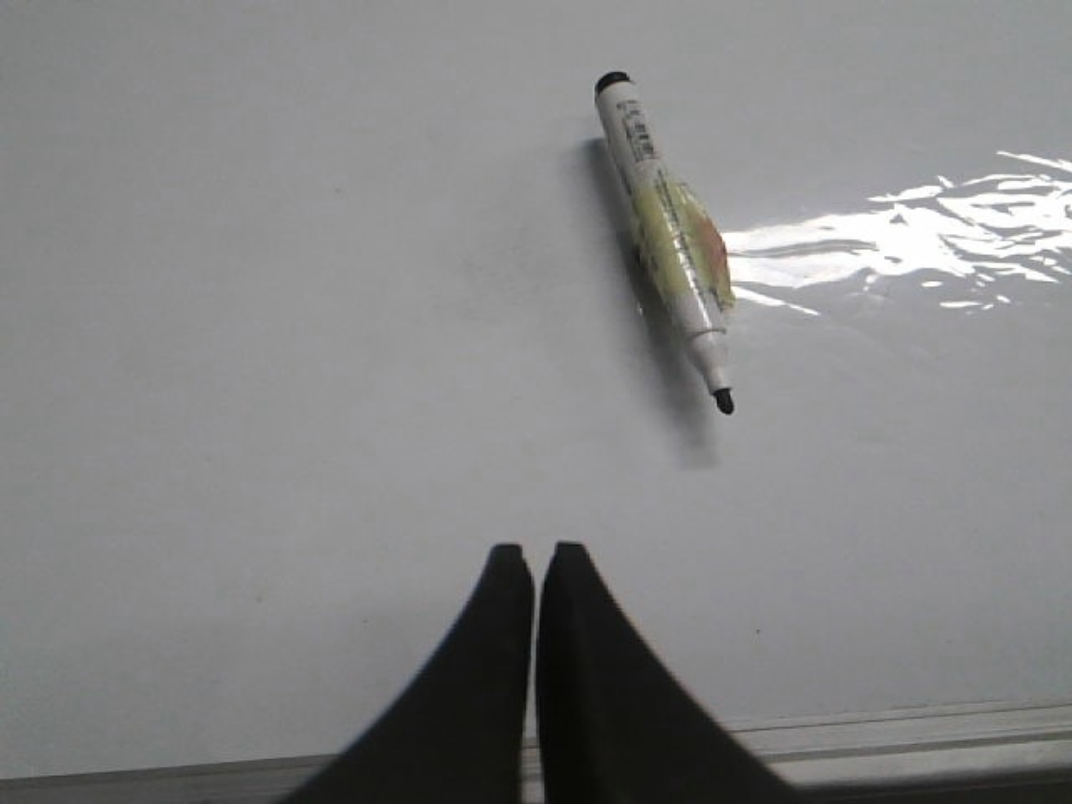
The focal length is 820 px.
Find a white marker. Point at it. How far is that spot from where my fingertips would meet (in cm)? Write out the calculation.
Where the fingertips would meet: pixel (534, 603), depth ≈ 11.6 cm
White marker: pixel (667, 233), depth ≈ 26.9 cm
Forward = object depth - fingertip depth = 26.9 - 11.6 = 15.3 cm
Right of the fingertips ≈ 4.3 cm
Down from the fingertips ≈ -7.7 cm
Straight-line distance = sqrt(forward^2 + right^2 + down^2) = sqrt(15.3^2 + 4.3^2 + (-7.7)^2) = 17.7 cm
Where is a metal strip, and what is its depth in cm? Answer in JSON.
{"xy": [938, 731], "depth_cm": 23.3}
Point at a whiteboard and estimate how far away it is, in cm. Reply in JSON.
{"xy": [252, 334], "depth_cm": 29.6}
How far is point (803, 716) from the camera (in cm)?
23.9
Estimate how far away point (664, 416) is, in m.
0.274
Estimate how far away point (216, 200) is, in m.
0.319
